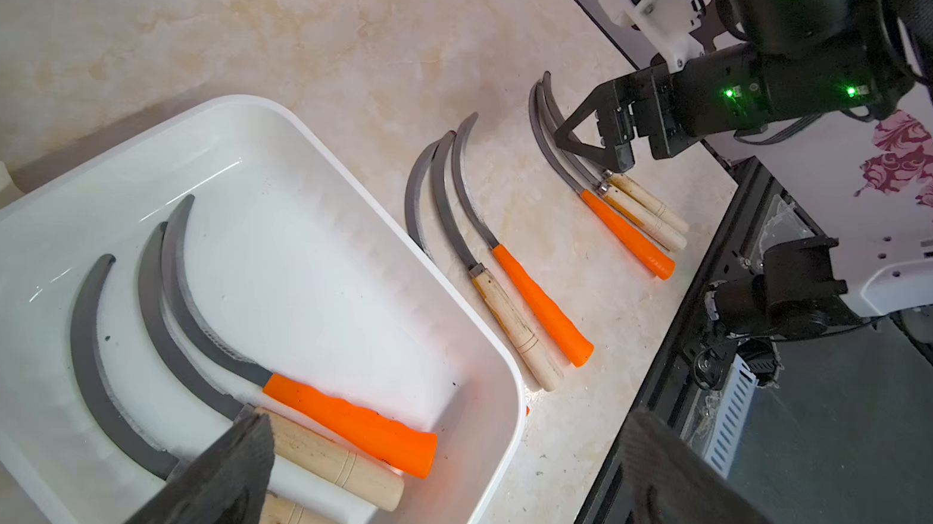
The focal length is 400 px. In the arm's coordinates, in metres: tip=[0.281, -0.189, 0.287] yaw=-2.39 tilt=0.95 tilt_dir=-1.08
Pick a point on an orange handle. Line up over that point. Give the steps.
Orange handle: at (385, 438)
Spot straight below the gripper: (335, 419)
Offset right in the picture ~ 0.040 m
Offset up in the picture ~ -0.014 m
Picture right, in the arm's axes = (cos(yaw), sin(yaw)) = (cos(-2.39), sin(-2.39)) = (-0.731, -0.683)
Picture up, in the arm's axes = (-sin(yaw), cos(yaw)) = (0.683, -0.731)
Move = offset right * picture right + offset up * picture up = 0.040 * (-0.731, -0.683) + (-0.014) * (0.683, -0.731) = (-0.039, -0.017) m
New position = tip + move = (0.281, -0.189) + (-0.039, -0.017) = (0.242, -0.206) m
Length of the move = sqrt((-0.039)**2 + (-0.017)**2) = 0.043 m
Lined up before moving (within 0.02 m)? 0.043 >= 0.02, so no
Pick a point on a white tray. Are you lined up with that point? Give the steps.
White tray: at (314, 282)
Spot straight below the gripper: (335, 419)
Offset right in the picture ~ -0.029 m
Offset up in the picture ~ 0.104 m
Picture right, in the arm's axes = (cos(yaw), sin(yaw)) = (cos(-2.39), sin(-2.39)) = (-0.731, -0.683)
Picture up, in the arm's axes = (-sin(yaw), cos(yaw)) = (0.683, -0.731)
Move = offset right * picture right + offset up * picture up = -0.029 * (-0.731, -0.683) + 0.104 * (0.683, -0.731) = (0.092, -0.056) m
New position = tip + move = (0.281, -0.189) + (0.092, -0.056) = (0.373, -0.245) m
Length of the move = sqrt(0.092**2 + (-0.056)**2) = 0.108 m
Lined up (within 0.02 m)? 0.108 >= 0.02, so no
